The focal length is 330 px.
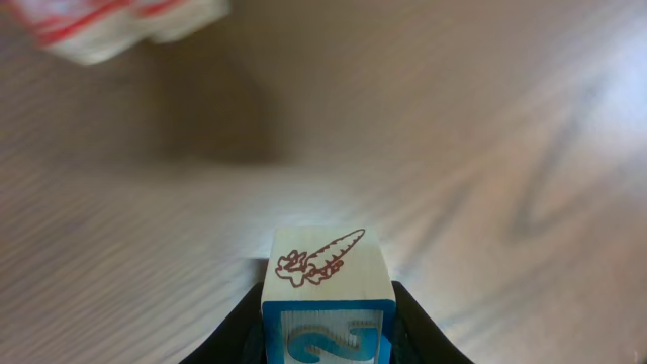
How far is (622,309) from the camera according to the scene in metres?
0.226

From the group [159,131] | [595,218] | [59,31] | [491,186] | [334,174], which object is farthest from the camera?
[595,218]

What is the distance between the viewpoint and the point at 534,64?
0.612 feet

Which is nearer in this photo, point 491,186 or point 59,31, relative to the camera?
point 59,31

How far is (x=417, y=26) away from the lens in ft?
0.552

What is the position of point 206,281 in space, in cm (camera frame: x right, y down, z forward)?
(-5.9, 4.9, 16.1)

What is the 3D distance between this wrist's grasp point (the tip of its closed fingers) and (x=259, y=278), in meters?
0.081

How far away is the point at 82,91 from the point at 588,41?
26.9 cm

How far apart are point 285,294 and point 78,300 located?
136mm

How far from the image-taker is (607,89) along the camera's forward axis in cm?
20.0

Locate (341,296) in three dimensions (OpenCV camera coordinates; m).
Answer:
(0.003, 0.024, 0.070)

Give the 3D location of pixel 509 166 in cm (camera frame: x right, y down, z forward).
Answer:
(10.7, -0.9, 19.1)

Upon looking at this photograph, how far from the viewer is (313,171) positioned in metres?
0.166

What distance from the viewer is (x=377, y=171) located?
0.570ft

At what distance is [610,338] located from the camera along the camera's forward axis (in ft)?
0.745

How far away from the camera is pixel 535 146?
19.3 cm

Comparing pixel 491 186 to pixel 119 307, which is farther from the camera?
pixel 491 186

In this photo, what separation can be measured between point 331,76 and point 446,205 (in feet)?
0.313

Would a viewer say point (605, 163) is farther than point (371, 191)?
Yes

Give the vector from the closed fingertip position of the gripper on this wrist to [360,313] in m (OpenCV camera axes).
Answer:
(0.008, -0.005, -0.025)

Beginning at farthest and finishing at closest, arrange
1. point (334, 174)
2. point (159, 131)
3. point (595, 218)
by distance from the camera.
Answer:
point (595, 218), point (334, 174), point (159, 131)

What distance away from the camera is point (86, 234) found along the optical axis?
0.482 feet

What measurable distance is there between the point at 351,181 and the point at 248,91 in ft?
0.221

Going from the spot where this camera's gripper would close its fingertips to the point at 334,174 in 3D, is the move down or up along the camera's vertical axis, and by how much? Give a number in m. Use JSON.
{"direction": "up", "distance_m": 0.038}

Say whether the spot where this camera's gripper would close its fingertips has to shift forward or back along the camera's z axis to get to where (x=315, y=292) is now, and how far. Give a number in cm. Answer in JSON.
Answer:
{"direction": "back", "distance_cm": 2.5}

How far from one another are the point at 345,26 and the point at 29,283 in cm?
18.7

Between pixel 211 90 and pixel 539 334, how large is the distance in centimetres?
24.7
